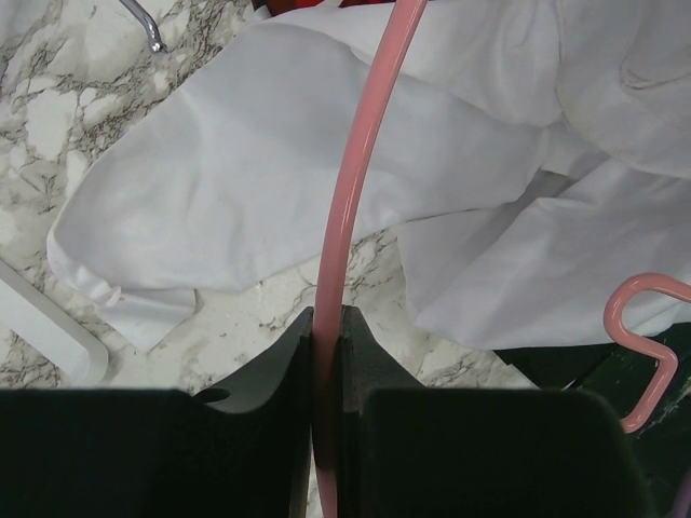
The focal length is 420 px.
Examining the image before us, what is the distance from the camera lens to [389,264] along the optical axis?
331 millimetres

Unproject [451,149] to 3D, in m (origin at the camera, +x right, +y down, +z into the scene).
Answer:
(0.062, -0.070, 0.255)

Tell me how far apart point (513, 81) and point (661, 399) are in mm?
283

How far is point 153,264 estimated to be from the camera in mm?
325

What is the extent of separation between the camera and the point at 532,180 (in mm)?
275

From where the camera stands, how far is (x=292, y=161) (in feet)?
1.048

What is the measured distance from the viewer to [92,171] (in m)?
0.305

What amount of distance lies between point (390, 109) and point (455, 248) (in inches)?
3.86

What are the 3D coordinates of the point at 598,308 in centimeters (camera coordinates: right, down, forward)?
(13.1, 2.3, 22.0)

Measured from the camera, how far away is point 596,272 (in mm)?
236

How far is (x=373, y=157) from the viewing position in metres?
0.285

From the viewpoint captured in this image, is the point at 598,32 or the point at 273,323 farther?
the point at 273,323

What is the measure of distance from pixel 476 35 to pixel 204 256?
9.42 inches

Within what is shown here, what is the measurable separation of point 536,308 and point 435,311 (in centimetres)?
5.7

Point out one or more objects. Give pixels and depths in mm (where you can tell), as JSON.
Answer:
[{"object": "small metal hook", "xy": [145, 23], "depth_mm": 317}, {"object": "pink hanger", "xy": [351, 185]}]

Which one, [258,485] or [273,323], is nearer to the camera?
[258,485]

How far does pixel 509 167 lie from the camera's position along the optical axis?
0.261 meters
